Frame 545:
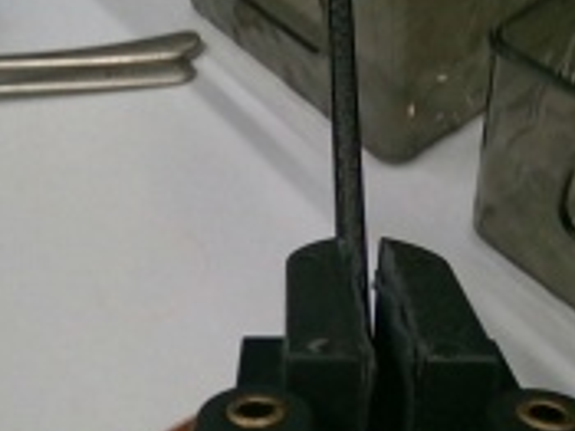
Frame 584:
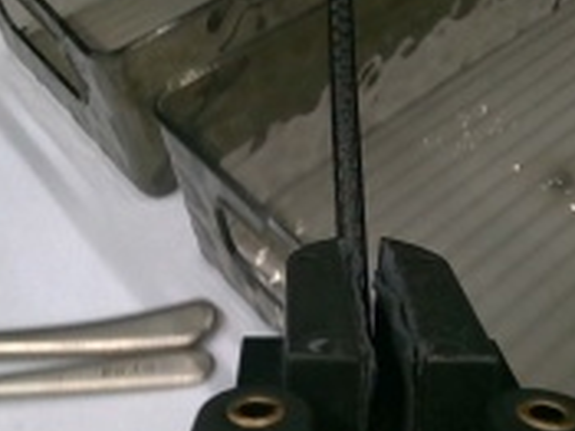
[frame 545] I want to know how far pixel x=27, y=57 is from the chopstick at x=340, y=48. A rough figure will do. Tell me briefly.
Just about 236 mm.
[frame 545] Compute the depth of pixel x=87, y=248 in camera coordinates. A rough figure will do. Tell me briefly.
That's 256 mm.
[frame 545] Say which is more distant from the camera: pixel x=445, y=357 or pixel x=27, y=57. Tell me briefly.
Pixel x=27, y=57, it's more distant.
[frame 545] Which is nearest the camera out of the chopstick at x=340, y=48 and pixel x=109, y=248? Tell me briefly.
The chopstick at x=340, y=48, it seems.
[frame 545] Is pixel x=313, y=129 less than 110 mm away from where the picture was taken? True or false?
False
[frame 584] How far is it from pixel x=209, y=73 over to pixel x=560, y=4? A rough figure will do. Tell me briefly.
They're about 213 mm apart.
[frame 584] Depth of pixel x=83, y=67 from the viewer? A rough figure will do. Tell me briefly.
Close to 259 mm.
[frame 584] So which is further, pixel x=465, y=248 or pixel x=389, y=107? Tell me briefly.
Pixel x=389, y=107 is deeper.
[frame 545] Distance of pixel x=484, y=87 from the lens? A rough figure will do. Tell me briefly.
The depth is 265 mm.
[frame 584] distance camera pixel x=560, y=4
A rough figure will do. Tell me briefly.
360 mm from the camera.
